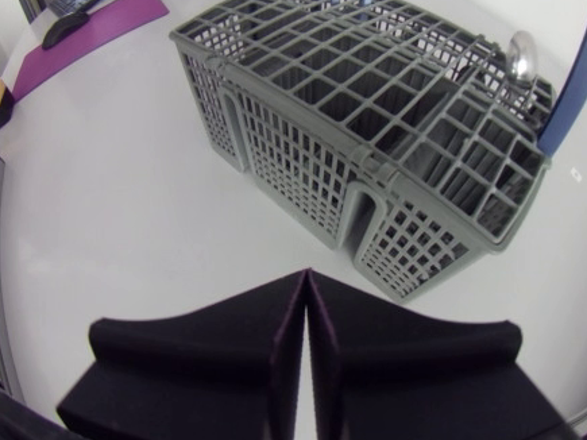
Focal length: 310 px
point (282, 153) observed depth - 16.9 cm.
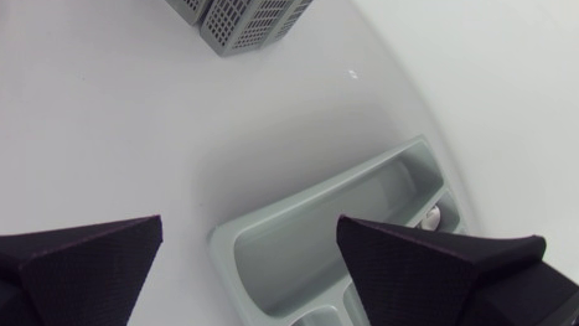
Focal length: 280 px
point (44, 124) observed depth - 16.7 cm.
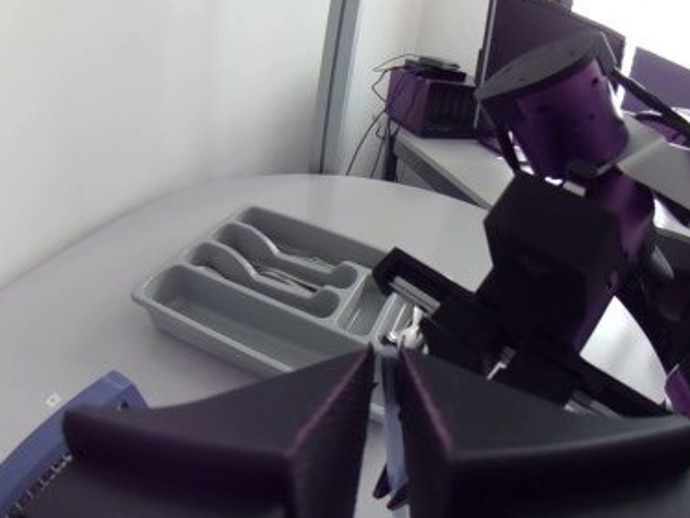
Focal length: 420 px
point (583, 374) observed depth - 15.0 cm.
